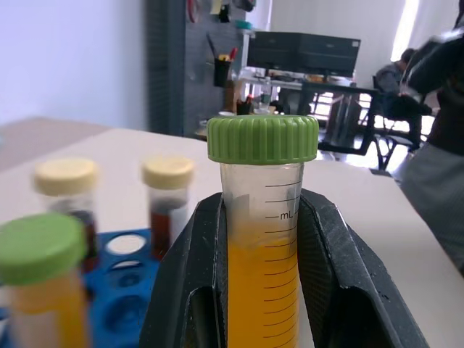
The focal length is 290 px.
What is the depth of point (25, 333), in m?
0.12
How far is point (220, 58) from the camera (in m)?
1.23
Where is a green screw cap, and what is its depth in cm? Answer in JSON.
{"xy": [262, 138], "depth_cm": 7.2}
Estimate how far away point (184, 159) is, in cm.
19.7
